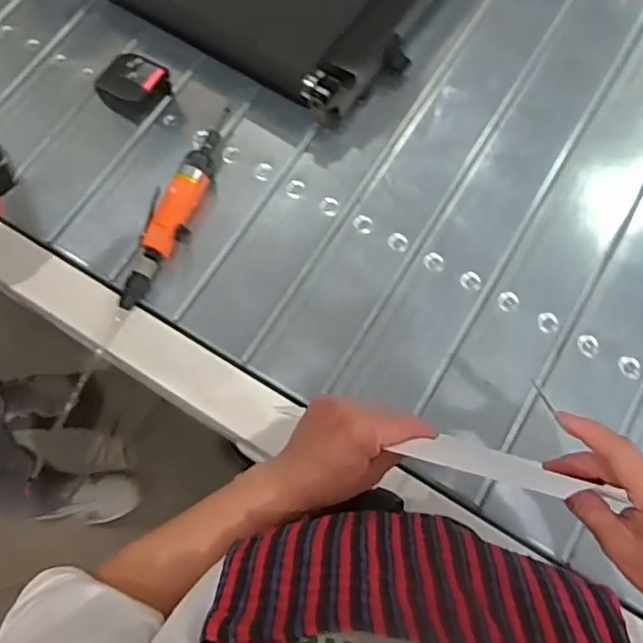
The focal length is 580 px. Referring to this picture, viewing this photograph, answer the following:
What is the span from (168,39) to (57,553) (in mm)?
1063

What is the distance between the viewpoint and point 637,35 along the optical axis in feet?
2.770

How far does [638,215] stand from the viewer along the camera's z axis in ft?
2.393

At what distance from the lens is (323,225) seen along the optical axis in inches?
28.78

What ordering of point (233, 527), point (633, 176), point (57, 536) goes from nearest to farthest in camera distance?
point (233, 527)
point (633, 176)
point (57, 536)

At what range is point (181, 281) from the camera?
72.0 centimetres

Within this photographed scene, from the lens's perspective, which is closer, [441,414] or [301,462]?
[301,462]

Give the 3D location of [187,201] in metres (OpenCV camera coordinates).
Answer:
(-0.165, -0.149, 0.723)

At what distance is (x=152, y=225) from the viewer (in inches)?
27.58

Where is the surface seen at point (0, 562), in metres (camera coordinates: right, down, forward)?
(-0.685, 0.515, 1.247)

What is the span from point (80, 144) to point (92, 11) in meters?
0.238

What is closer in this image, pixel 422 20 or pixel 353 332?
pixel 353 332

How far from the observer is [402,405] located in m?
0.659

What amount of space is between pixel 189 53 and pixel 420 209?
41.9cm

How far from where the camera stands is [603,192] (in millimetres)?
741

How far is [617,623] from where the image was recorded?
286mm

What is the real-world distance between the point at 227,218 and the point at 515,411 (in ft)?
1.367

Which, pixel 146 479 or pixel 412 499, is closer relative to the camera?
pixel 412 499

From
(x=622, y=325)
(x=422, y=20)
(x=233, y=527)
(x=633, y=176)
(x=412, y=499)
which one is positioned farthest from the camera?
(x=422, y=20)

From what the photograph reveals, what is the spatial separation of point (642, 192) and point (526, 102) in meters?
0.196

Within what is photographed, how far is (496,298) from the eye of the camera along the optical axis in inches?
27.37

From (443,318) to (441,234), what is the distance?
108 millimetres

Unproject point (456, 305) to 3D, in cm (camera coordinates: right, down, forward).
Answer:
(16.0, -1.9, 69.4)
